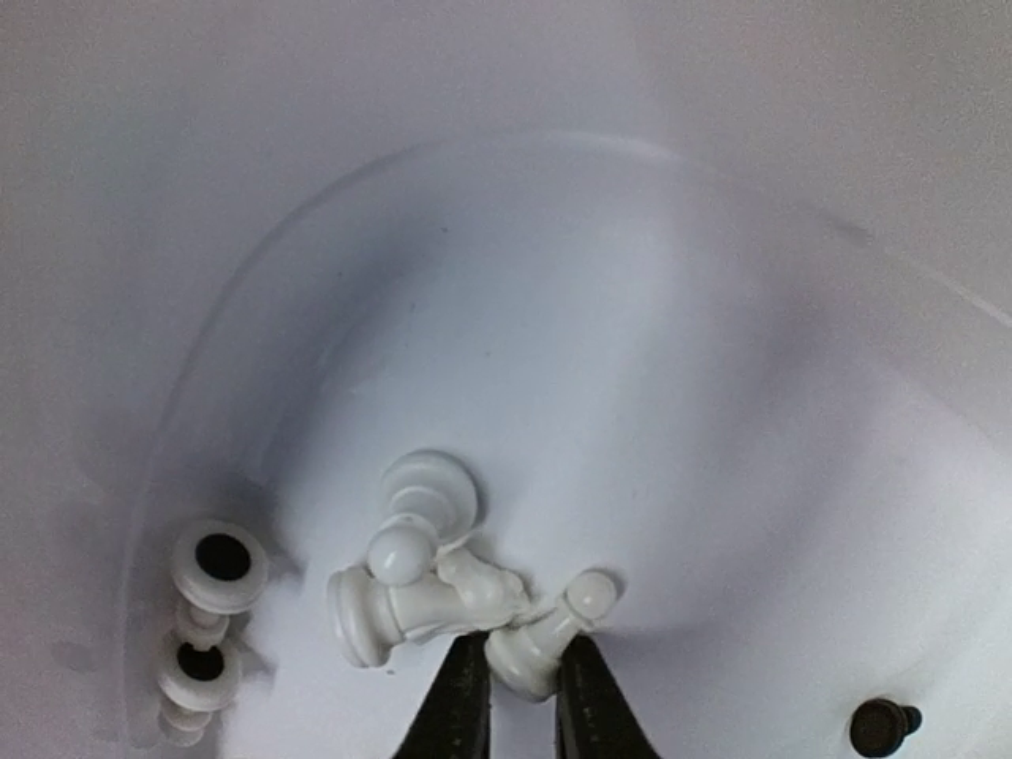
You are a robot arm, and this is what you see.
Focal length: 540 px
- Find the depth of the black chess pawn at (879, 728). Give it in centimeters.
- 9.3 centimetres
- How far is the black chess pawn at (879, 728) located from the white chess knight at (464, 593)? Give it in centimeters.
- 11.4 centimetres
